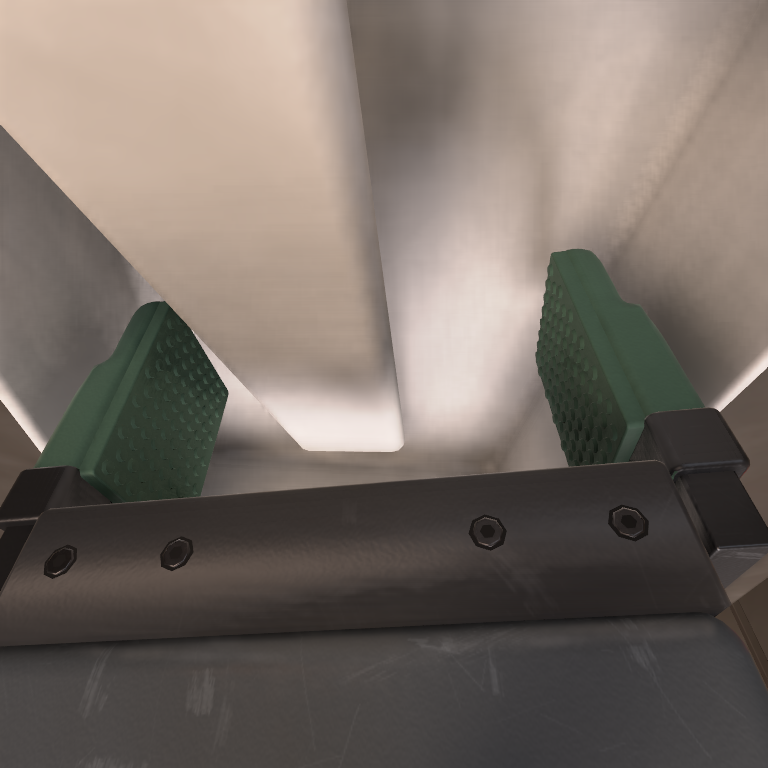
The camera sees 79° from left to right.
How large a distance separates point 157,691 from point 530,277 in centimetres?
13.5

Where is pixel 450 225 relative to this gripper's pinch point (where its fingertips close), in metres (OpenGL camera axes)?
(0.023, 0.030, -0.001)

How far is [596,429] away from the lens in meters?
0.090

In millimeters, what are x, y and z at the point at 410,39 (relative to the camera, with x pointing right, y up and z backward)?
(6, 73, -99)

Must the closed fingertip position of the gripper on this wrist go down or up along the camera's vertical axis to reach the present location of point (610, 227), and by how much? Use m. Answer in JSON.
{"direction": "up", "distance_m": 0.030}

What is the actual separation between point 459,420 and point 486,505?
13.7cm

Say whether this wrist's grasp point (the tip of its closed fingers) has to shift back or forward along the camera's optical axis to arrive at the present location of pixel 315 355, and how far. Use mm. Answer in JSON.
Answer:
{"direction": "back", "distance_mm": 21}

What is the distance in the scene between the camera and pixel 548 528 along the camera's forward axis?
0.061 metres

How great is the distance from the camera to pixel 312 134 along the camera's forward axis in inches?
2.14

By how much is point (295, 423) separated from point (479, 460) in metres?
0.102

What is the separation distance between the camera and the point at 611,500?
0.062m

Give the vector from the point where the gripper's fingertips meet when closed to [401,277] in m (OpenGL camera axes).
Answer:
(0.010, 0.018, -0.014)

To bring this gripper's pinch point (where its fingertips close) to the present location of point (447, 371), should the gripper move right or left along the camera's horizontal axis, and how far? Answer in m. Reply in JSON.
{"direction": "right", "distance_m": 0.029}

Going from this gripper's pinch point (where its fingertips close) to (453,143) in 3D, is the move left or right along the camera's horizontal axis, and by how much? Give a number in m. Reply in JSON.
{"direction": "right", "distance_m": 0.022}

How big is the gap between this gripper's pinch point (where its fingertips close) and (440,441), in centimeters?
9.6

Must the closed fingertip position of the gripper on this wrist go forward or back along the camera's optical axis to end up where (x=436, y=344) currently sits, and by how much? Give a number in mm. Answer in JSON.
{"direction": "forward", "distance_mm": 36}

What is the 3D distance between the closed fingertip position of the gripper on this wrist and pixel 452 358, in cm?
5.1

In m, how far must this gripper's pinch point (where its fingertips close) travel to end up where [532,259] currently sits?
0.055

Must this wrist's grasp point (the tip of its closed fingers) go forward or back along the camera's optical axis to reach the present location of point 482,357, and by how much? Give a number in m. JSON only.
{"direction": "forward", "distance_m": 0.041}

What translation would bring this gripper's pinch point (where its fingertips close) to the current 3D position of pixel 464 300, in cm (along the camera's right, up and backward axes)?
(3.1, 1.2, -2.1)
